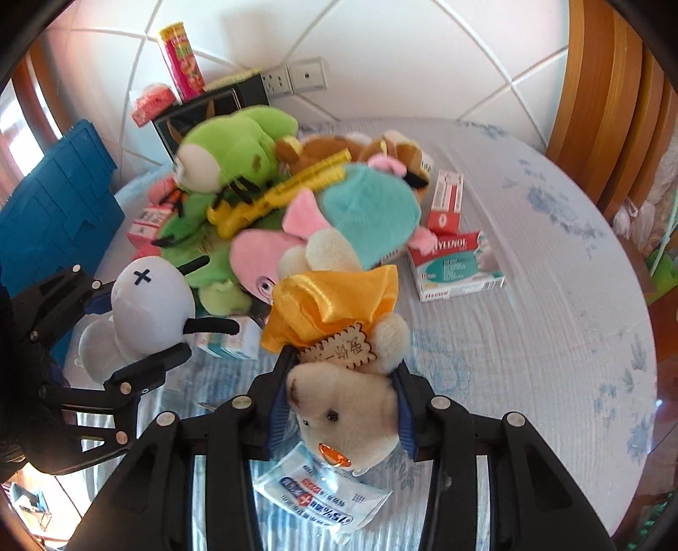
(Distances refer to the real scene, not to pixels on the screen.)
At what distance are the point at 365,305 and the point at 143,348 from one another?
0.123 meters

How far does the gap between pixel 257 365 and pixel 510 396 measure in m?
0.267

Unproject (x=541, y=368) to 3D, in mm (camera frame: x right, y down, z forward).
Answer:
(221, 88, 209)

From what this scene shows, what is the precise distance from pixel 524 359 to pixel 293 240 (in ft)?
0.884

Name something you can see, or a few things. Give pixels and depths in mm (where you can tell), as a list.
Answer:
- red-and-white box (447, 198): 327 mm
- green frog (229, 147): 250 mm
- blue crate (46, 215)
- wipes packet (321, 496): 164 mm
- cream teddy bear (345, 407): 86 mm
- Tylenol box (458, 267): 270 mm

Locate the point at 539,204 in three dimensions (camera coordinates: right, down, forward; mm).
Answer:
(346, -143, 334)

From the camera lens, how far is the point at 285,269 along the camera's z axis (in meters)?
0.125

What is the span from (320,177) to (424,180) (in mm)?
102

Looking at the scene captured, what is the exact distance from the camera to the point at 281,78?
462 mm

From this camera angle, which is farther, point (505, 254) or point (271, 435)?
point (505, 254)

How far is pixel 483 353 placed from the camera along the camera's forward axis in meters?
0.233

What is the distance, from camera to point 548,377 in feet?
0.663

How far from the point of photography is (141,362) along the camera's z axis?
110 mm

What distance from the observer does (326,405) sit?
0.283 feet

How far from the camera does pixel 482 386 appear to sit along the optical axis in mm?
215

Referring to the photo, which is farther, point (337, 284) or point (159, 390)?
point (159, 390)

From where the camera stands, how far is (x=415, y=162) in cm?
25.9

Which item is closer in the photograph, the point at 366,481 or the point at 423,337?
the point at 366,481
